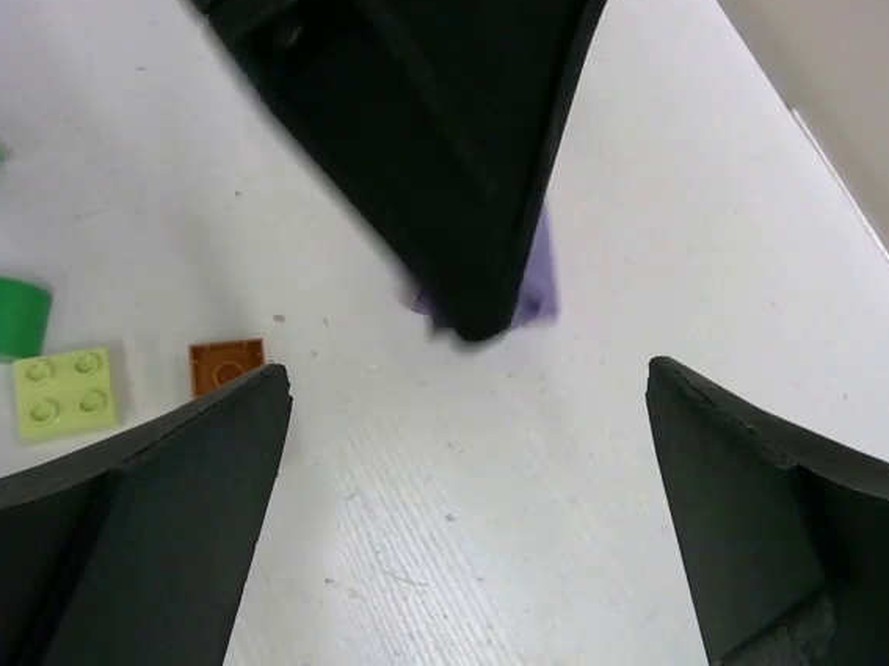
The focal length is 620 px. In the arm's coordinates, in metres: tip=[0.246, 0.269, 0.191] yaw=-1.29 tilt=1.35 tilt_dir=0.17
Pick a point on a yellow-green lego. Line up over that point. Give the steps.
Yellow-green lego: pixel (63, 390)
Spot straight below the gripper: (330, 480)
Gap right in the image ≈ -0.111 m
Gap up in the image ≈ 0.025 m
Image right, in the arm's axes = (cos(yaw), sin(yaw)) = (cos(-1.29), sin(-1.29)) = (0.277, -0.961)
Image up, in the arm's axes = (-sin(yaw), cos(yaw)) = (0.961, 0.277)
Move = gap right * image right + gap up * image up = -0.111 * (0.277, -0.961) + 0.025 * (0.961, 0.277) = (-0.007, 0.114) m
Goal = tip + move = (0.246, 0.269) + (-0.007, 0.114) = (0.239, 0.383) m
Distance to move = sqrt((-0.007)^2 + 0.114^2) = 0.114 m
Lined up before the move (within 0.02 m)? 0.114 >= 0.02, so no
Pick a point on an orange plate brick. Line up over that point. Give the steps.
Orange plate brick: pixel (220, 361)
Spot straight below the gripper: (330, 480)
Gap right in the image ≈ -0.056 m
Gap up in the image ≈ 0.047 m
Image right, in the arm's axes = (cos(yaw), sin(yaw)) = (cos(-1.29), sin(-1.29)) = (0.277, -0.961)
Image up, in the arm's axes = (-sin(yaw), cos(yaw)) = (0.961, 0.277)
Move = gap right * image right + gap up * image up = -0.056 * (0.277, -0.961) + 0.047 * (0.961, 0.277) = (0.030, 0.067) m
Goal = tip + move = (0.246, 0.269) + (0.030, 0.067) = (0.276, 0.336) m
Distance to move = sqrt(0.030^2 + 0.067^2) = 0.073 m
Lined up before the move (within 0.02 m)? 0.073 >= 0.02, so no
